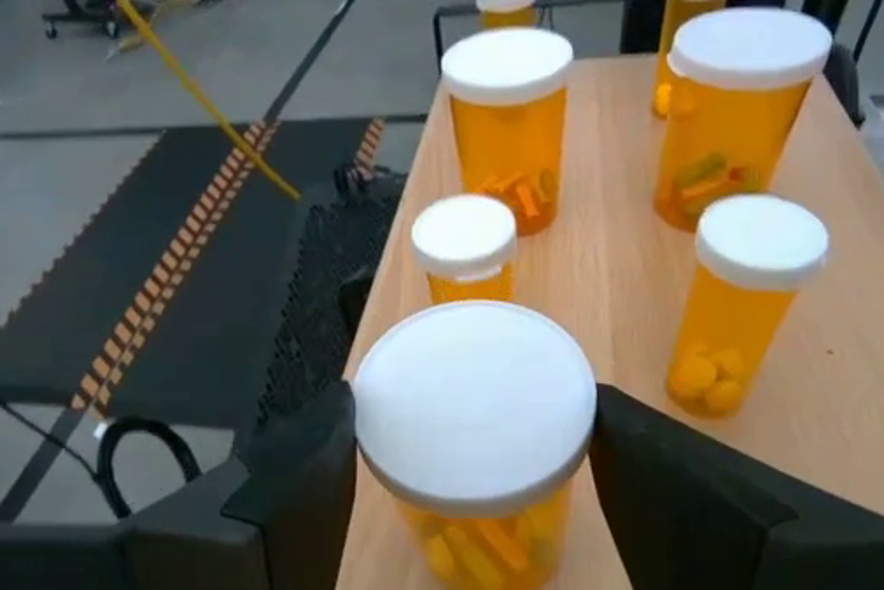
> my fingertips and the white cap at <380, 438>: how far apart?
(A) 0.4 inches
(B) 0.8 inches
(B)
